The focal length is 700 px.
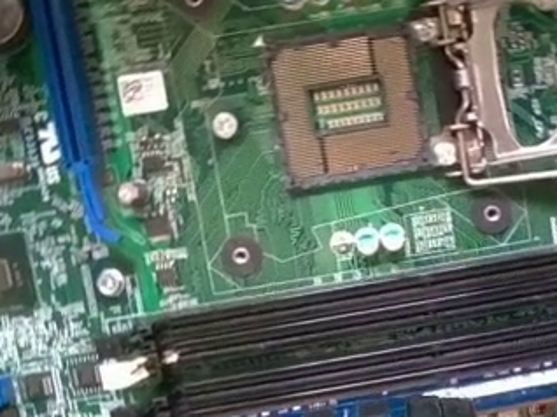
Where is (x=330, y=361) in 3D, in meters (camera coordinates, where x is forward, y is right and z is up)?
(0.200, 0.015, -0.045)

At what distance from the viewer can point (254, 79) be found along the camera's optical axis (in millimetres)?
204

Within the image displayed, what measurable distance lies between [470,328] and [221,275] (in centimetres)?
7.5

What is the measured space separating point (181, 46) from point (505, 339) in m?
0.126

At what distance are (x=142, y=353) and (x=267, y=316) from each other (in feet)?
0.116

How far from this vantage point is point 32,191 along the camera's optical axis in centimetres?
21.3

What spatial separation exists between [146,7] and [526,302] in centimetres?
13.8

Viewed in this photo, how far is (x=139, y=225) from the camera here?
0.210 m

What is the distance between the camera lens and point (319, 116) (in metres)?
0.202

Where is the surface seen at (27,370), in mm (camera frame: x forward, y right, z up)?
(217, -74, -48)

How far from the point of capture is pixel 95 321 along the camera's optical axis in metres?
0.214

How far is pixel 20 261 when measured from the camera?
21.4 centimetres

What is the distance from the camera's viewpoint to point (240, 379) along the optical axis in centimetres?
20.4

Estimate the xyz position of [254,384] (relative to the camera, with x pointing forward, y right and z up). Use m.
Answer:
(0.204, -0.007, -0.051)

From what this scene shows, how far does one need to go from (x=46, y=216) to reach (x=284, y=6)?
9.2 cm

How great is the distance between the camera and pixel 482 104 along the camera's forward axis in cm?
19.0

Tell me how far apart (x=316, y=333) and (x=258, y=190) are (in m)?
0.045

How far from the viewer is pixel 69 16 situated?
0.205 meters
